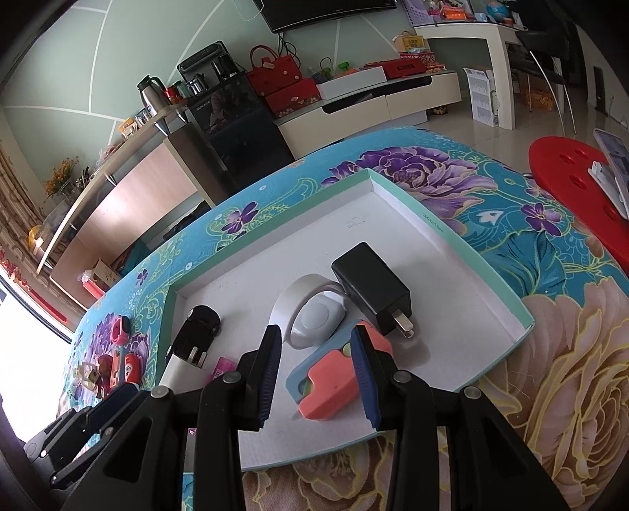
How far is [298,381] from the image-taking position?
0.476 ft

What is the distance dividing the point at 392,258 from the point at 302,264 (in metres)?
0.089

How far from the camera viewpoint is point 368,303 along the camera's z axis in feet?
0.458

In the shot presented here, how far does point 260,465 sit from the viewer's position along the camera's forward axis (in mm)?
125

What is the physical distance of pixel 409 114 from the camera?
3.890 feet

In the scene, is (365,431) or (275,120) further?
(275,120)

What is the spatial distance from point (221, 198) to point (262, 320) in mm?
1076

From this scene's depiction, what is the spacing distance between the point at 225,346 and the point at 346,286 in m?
0.135

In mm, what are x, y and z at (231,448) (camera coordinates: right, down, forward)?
(-22, 47, 48)

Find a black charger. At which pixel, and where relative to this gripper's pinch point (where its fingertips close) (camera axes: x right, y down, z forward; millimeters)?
(370, 286), offset (34, -26, 16)

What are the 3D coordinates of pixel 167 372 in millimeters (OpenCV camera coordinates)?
(-125, 87, 166)

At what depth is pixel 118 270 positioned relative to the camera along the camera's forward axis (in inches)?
50.63

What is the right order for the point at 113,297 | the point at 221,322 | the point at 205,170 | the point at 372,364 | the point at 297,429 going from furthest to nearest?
the point at 205,170, the point at 113,297, the point at 221,322, the point at 297,429, the point at 372,364

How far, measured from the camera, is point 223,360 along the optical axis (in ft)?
0.624

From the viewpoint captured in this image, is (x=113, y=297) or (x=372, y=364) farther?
(x=113, y=297)

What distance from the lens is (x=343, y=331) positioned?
0.159 metres

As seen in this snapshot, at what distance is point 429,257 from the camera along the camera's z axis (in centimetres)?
18.3

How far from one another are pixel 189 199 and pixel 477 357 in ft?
5.714
